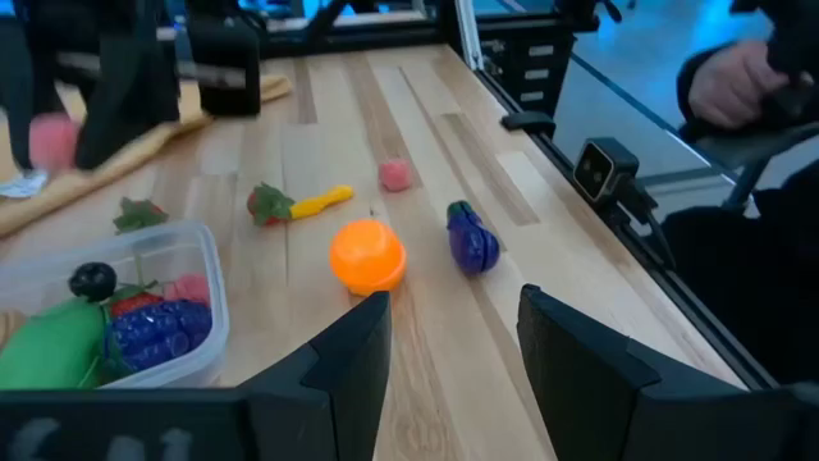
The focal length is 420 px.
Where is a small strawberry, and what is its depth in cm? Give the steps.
Position in the image: (269, 202)
Endpoints: (248, 198), (291, 217)
Apparent span = sqrt((291 - 248)^2 + (217 - 198)^2) = 47 px
Physical span: about 3.8 cm
Depth = focal length * physical span / apparent span = 420 * 3.8 / 47 = 34.0 cm
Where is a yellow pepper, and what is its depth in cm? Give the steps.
Position in the image: (309, 206)
Endpoints: (291, 214), (352, 189)
Apparent span = sqrt((352 - 291)^2 + (214 - 189)^2) = 66 px
Physical span: about 6.1 cm
Depth = focal length * physical span / apparent span = 420 * 6.1 / 66 = 38.8 cm
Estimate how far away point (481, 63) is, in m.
0.615
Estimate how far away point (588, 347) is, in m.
0.071
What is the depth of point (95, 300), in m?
0.259
